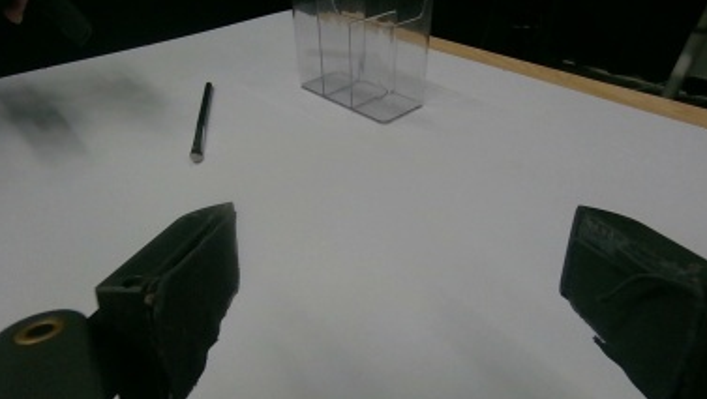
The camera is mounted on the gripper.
<question>Is the distance from the camera to the organiser at [366, 47] smaller than the distance from the camera to the spot at [706, 317]? True or false?</question>
<answer>False.</answer>
<question>Are the camera and the spot at [539, 68] separated by more than 100 cm? True or false?</question>
<answer>False.</answer>
<question>Seen from the camera, which is farther off, the spot at [447, 44] or the brush at [201, 118]?</question>
<answer>The spot at [447, 44] is deeper.</answer>
<question>How far is the organiser at [366, 47] located from the brush at [201, 118]? Roughly is fine.</question>
<answer>Looks like 16 cm.</answer>
<question>What's the straight distance from the spot at [345, 188] over to the spot at [539, 68]? Roughly is fine.</question>
<answer>Straight line: 34 cm.</answer>
